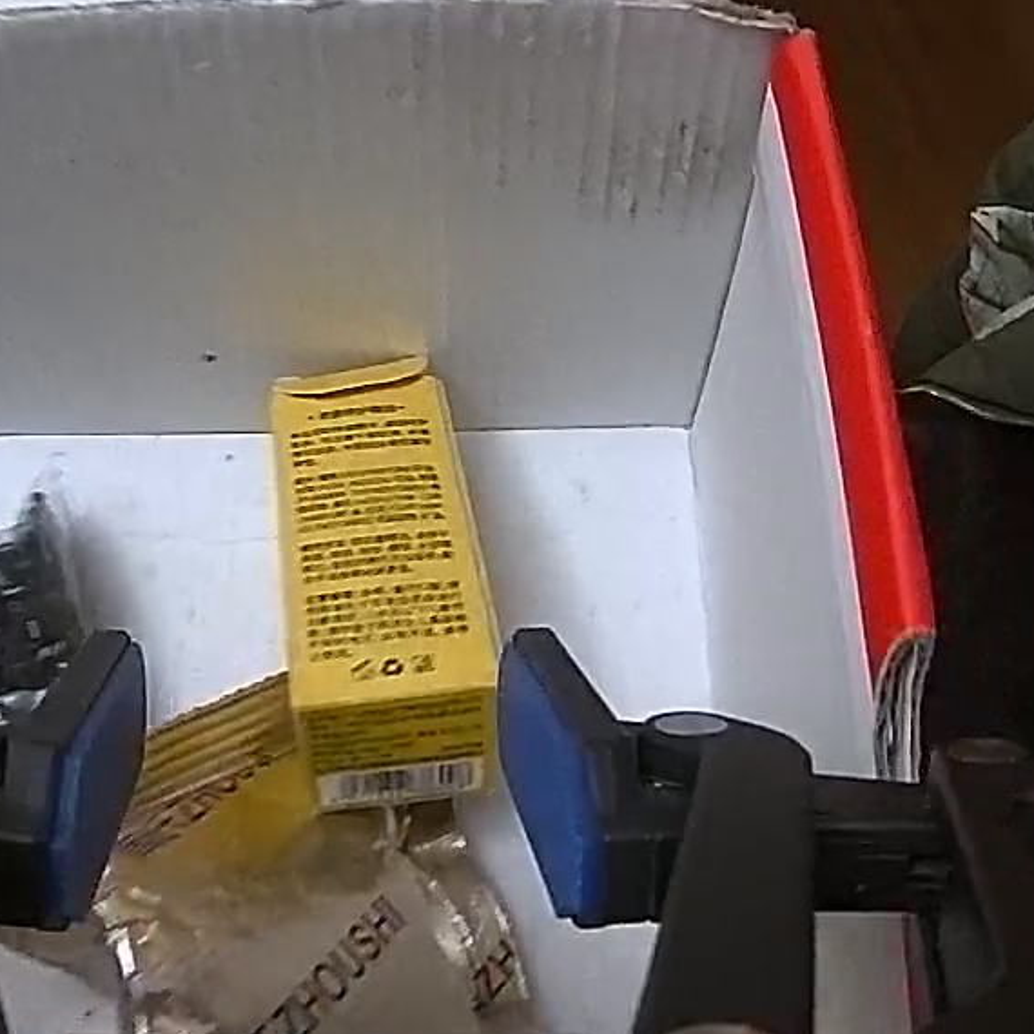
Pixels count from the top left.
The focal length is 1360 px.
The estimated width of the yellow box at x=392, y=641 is 3.1 cm.
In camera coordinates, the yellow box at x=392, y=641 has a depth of 19.9 cm.
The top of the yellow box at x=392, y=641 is 4.7 cm above the table.
